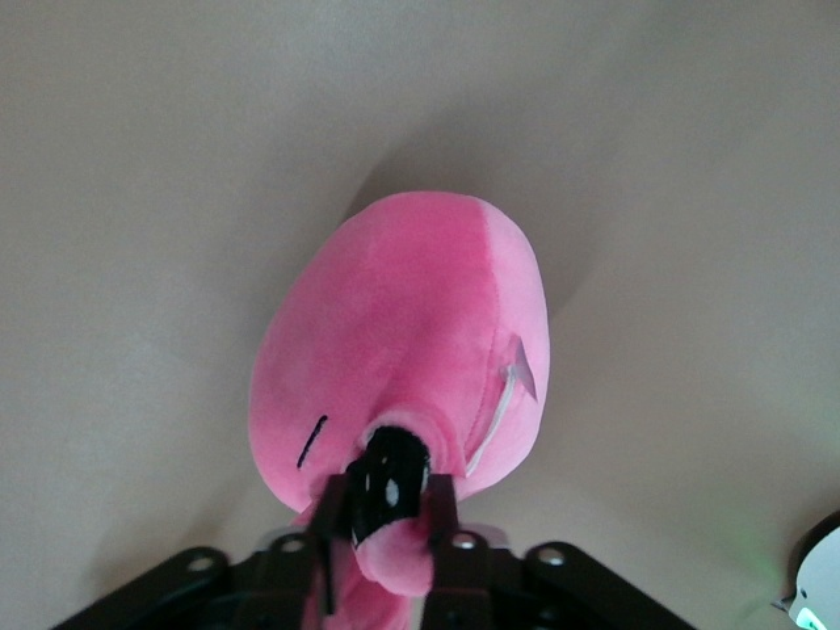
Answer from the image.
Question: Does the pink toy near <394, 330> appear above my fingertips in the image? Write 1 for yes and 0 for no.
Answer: 1

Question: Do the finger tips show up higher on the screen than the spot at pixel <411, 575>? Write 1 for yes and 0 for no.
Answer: 1

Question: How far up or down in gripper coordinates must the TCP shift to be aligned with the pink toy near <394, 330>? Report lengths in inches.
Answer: up 2.1in

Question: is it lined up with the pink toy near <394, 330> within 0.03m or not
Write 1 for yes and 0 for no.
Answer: 0

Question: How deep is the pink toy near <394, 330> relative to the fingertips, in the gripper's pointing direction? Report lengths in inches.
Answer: about 0.8in

